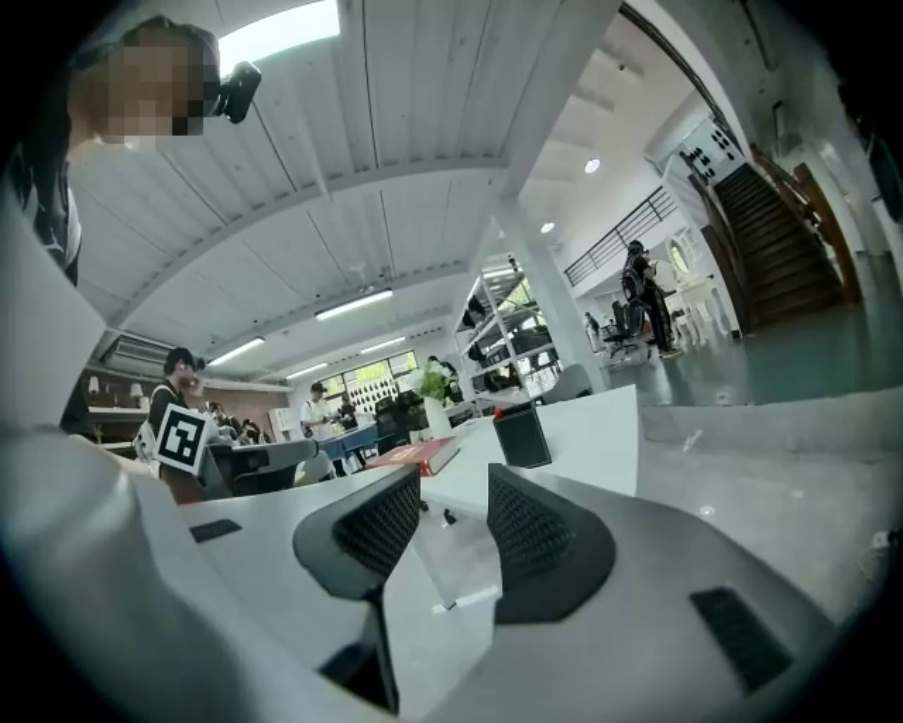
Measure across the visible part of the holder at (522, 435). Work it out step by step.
Physical size ≈ 8.7 cm
Opposite edges: (499, 444), (542, 430)
Size in pixels = √((542 - 499)² + (444 - 430)²) = 45 px
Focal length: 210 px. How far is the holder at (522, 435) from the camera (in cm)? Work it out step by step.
Depth = focal length × physical size / size in pixels = 210 × 8.7 / 45 = 40.6 cm
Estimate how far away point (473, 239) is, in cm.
288.9
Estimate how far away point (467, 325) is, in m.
2.709
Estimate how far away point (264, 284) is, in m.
2.103
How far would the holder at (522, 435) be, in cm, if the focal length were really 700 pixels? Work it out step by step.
Depth = focal length × physical size / size in pixels = 700 × 8.7 / 45 = 135.3 cm
